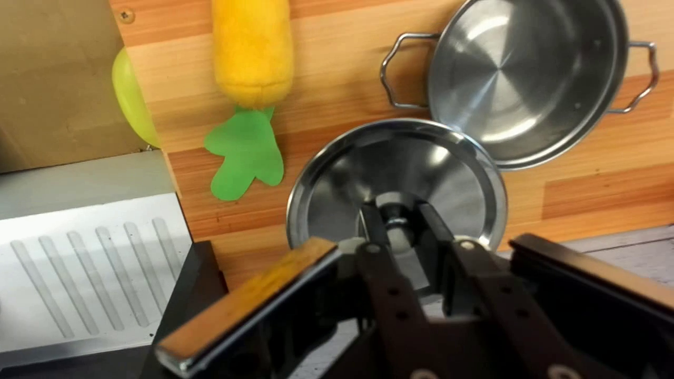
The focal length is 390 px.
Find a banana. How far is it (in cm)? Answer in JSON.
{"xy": [132, 100], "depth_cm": 29.0}
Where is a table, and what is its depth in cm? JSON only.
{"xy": [342, 95], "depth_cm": 22.7}
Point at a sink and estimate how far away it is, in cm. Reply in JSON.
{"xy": [85, 181], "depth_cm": 28.5}
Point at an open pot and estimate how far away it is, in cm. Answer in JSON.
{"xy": [518, 79], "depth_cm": 21.2}
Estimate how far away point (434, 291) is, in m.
0.14
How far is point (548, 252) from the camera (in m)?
0.12
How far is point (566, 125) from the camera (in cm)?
21.3
